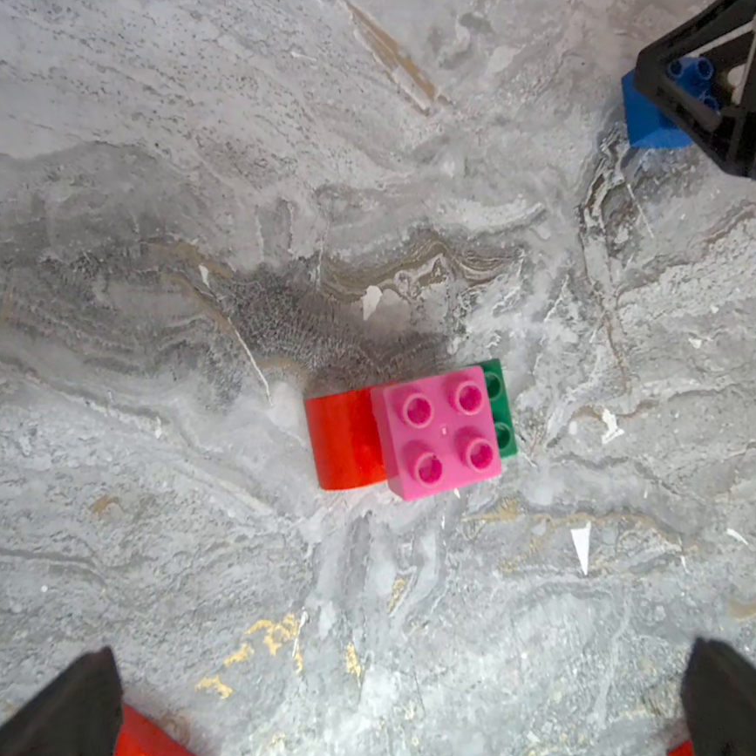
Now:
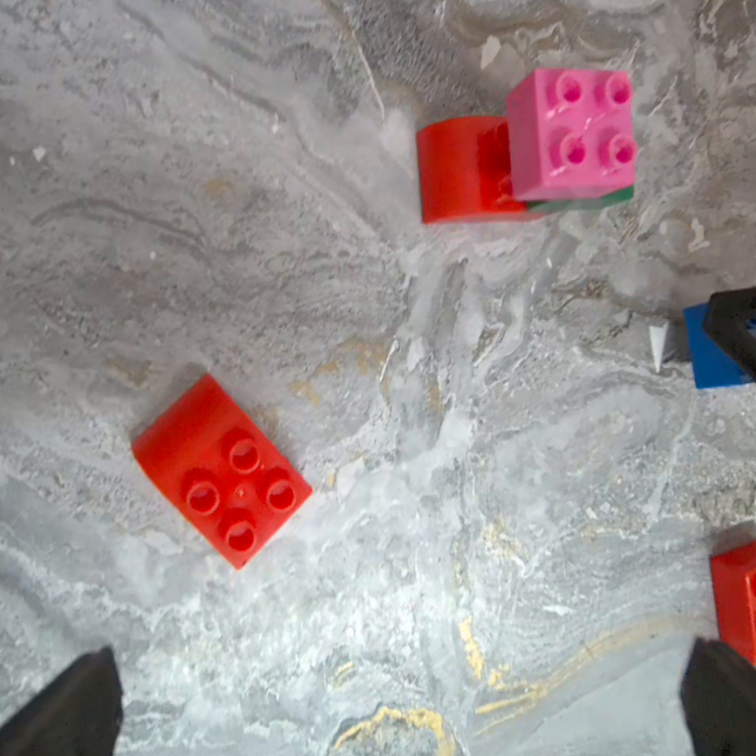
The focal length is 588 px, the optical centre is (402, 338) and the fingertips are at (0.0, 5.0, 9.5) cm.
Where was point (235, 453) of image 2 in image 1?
out of view
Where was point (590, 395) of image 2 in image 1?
[517, 616]
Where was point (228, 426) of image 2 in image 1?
out of view
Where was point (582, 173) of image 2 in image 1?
[446, 481]
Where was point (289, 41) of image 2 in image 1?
[164, 344]
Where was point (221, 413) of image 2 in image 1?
out of view
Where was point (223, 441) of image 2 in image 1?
out of view
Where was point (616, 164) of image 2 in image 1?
[476, 464]
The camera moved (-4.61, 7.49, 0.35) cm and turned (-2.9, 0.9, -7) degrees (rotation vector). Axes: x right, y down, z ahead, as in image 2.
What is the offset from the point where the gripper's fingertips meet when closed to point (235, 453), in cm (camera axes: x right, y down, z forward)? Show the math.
Match in image 1: out of view, so can't triangulate
Estimated depth ≈ 17.3 cm
Right of the camera ≈ -4.9 cm
Down from the camera ≈ 3.2 cm
Offset = (right, down, depth) − fingertips = (-4.9, 3.2, 17.3) − (0.0, 5.0, 9.5) = (-4.9, -1.8, 7.8) cm
Between the fingers? no
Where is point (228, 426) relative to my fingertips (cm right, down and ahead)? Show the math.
Match in image 1: out of view, so can't triangulate
Estimated depth ≈ 17.4 cm
Right of the camera ≈ -5.2 cm
Down from the camera ≈ 2.4 cm
Offset = (right, down, depth) − fingertips = (-5.2, 2.4, 17.4) − (0.0, 5.0, 9.5) = (-5.2, -2.6, 7.9) cm
Between the fingers? no
